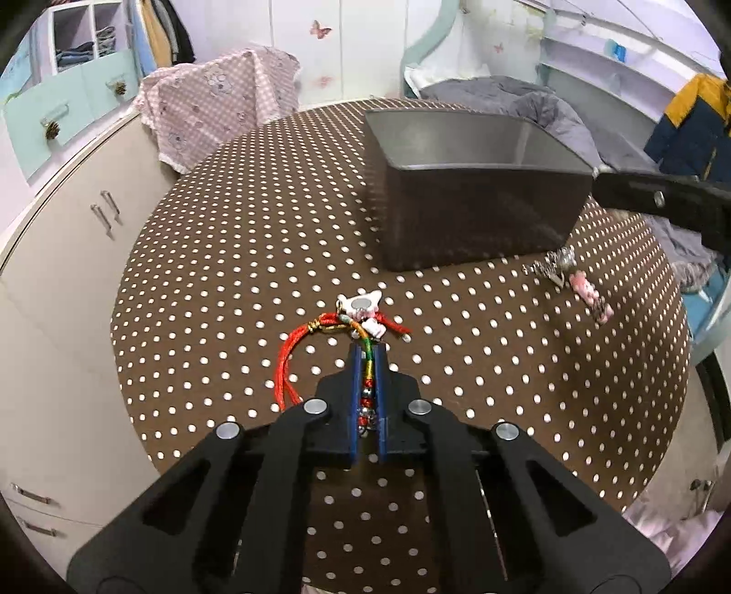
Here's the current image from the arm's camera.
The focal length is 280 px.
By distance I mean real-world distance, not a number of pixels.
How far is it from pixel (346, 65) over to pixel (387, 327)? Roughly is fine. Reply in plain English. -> Estimated: 1.77 m.
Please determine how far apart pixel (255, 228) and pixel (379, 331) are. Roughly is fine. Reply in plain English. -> About 0.12 m apart.
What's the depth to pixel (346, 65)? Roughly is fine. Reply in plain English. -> It's roughly 1.32 m from the lens.
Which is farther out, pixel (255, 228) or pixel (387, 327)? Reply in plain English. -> I'd go with pixel (255, 228).
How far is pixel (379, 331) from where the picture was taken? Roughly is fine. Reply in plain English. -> Around 0.14 m.
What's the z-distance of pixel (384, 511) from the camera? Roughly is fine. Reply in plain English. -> The camera is 0.08 m from pixel (384, 511).
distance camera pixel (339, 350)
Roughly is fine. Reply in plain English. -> Roughly 0.13 m.
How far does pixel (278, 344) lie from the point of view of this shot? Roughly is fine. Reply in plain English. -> Roughly 0.14 m.
